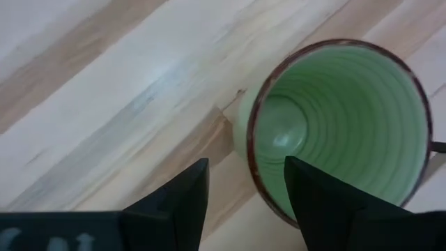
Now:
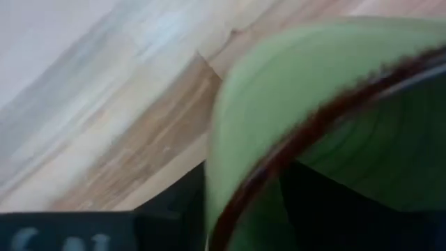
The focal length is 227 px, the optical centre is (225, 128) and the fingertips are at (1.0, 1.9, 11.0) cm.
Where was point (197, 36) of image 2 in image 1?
[215, 94]
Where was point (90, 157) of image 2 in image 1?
[136, 182]
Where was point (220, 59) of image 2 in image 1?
[230, 110]
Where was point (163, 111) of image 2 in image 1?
[190, 146]
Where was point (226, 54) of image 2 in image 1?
[233, 106]
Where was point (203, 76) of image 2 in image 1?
[219, 120]
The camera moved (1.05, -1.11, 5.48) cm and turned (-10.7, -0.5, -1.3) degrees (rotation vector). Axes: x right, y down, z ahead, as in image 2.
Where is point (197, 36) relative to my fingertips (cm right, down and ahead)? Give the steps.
Same point in image 1: (215, 94)
Lens distortion: small
With the camera's turn undone = (215, 94) rotated by (10.7, 0.5, 1.3) degrees = (218, 49)
Parallax in x = 218 - 197 = 21 px
Pixels from centre = 218 - 225 = -7 px
Depth = (focal length * move right - pixels from centre * move ahead) / parallax = (227 * 1.05 - (-7) * 5.48) / 21 = (238.35 - (-38.36)) / 21 = 276.71 / 21 = 13.2 cm
Right of the camera = (x - centre x) * depth / focal length = (197 - 225) * 13.2 / 227 = -1.6 cm
Down from the camera = (y - centre y) * depth / focal length = (36 - 128) * 13.2 / 227 = -5.3 cm
From the fingertips = (right, down, depth) - fingertips = (-1.6, -5.3, 13.2) - (1.0, 1.9, 11.0) = (-2.6, -7.2, 2.2) cm
Between the fingers? no
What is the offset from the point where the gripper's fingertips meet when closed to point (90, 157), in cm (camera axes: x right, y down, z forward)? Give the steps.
Same point in image 1: (136, 182)
Lens distortion: small
With the camera's turn undone = (136, 182) rotated by (10.7, 0.5, 1.3) degrees = (140, 137)
Parallax in x = 140 - 90 = 50 px
Pixels from centre = 140 - 225 = -85 px
Depth = (focal length * move right - pixels from centre * move ahead) / parallax = (227 * 1.05 - (-85) * 5.48) / 50 = (238.35 - (-465.8)) / 50 = 704.15 / 50 = 14.1 cm
Right of the camera = (x - centre x) * depth / focal length = (90 - 225) * 14.1 / 227 = -8.4 cm
Down from the camera = (y - centre y) * depth / focal length = (157 - 128) * 14.1 / 227 = 1.8 cm
From the fingertips = (right, down, depth) - fingertips = (-8.4, 1.8, 14.1) - (1.0, 1.9, 11.0) = (-9.4, -0.1, 3.1) cm
Between the fingers? no
